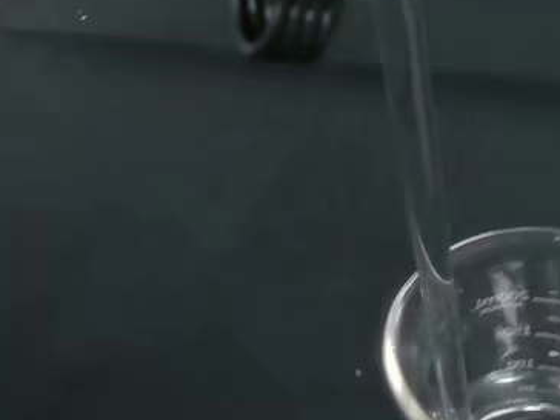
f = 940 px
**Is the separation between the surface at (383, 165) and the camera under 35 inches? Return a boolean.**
True

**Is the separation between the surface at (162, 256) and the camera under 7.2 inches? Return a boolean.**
False

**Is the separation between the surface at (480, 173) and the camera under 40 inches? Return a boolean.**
True

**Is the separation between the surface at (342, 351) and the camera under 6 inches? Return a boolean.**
False

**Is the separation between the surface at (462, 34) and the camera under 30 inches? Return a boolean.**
True

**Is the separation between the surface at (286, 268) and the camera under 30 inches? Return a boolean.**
True

